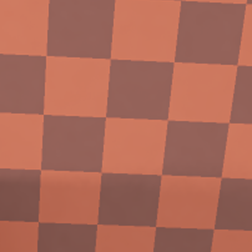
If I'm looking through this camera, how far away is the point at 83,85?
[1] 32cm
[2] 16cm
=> 1
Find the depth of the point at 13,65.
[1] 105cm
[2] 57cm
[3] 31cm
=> 3
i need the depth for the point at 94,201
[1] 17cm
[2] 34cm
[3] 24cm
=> 2
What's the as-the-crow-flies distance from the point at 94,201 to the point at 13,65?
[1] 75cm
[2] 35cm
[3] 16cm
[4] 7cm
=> 4
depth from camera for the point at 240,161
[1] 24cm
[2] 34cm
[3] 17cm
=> 2
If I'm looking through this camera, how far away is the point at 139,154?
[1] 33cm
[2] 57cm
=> 1
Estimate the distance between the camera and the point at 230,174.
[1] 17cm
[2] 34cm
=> 2
